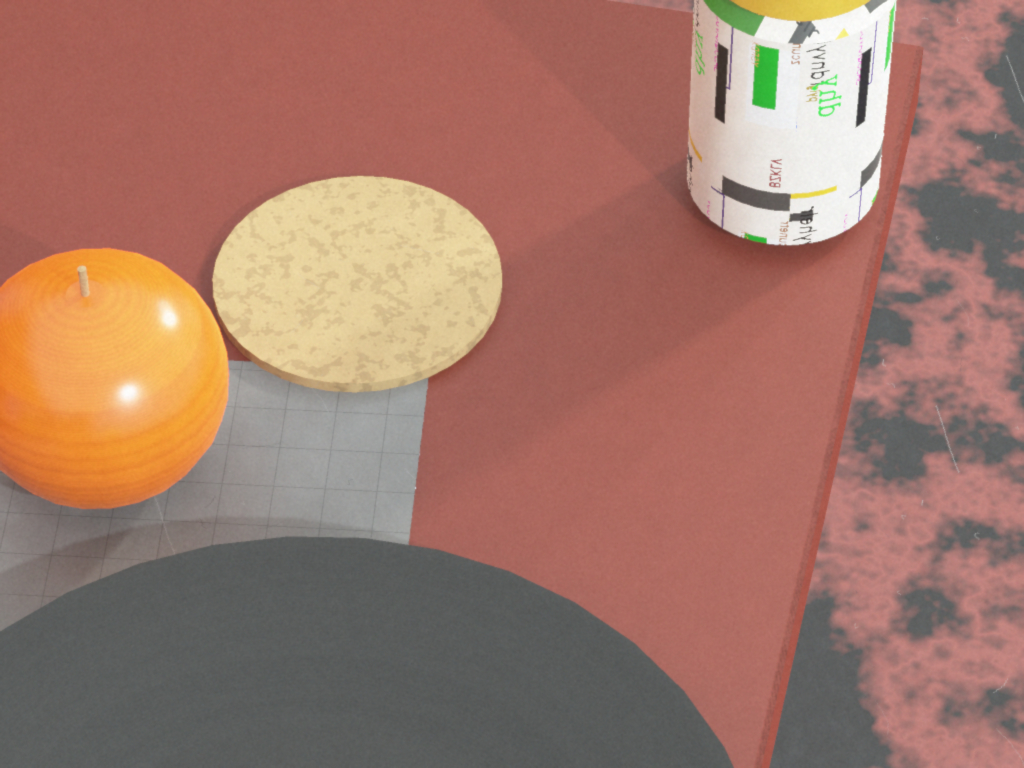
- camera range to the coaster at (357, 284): 44 inches
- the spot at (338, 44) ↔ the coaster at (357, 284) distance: 5 inches
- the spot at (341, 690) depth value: 40 inches
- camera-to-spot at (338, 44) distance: 47 inches
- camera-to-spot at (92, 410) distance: 40 inches
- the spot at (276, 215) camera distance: 45 inches
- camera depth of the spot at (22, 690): 39 inches
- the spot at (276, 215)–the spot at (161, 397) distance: 5 inches
